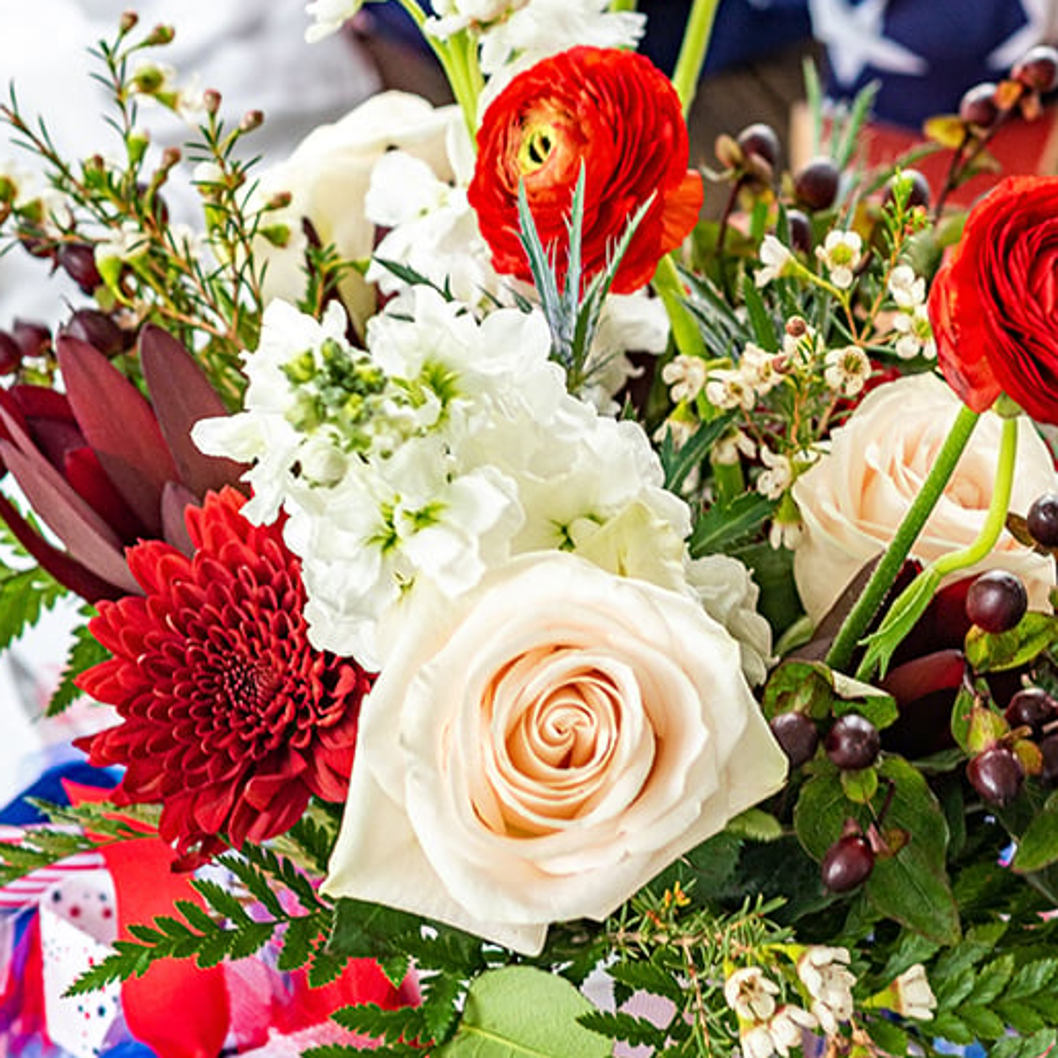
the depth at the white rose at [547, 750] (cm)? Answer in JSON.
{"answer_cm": 58.6}
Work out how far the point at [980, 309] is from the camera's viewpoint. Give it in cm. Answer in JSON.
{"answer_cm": 55.2}
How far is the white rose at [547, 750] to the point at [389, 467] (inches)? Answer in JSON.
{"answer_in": 2.4}
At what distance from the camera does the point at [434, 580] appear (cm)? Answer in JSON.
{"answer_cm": 57.9}
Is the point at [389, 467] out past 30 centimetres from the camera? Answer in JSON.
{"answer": true}
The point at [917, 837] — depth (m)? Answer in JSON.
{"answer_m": 0.608}
